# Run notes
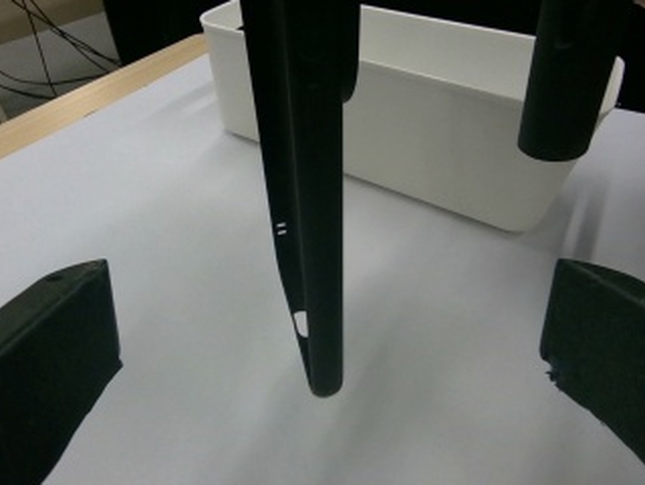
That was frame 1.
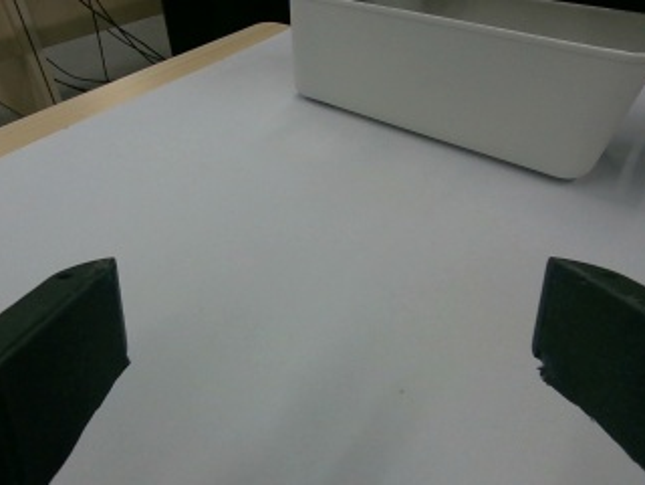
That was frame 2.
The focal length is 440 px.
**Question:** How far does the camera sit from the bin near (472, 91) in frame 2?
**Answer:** About 12.9 in from the camera.

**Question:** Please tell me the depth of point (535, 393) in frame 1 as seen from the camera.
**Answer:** It's roughly 8.9 in from the lens.

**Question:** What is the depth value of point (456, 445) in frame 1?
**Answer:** Around 8.0 in.

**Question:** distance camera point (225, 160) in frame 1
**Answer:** 14.1 in or so.

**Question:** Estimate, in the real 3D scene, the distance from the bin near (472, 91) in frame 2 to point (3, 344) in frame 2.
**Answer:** Looks like 13.2 in.

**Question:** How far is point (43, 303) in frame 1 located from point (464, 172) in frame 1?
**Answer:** Looks like 10.4 in.

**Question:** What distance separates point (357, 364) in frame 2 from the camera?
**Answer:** I'd estimate 8.6 in.

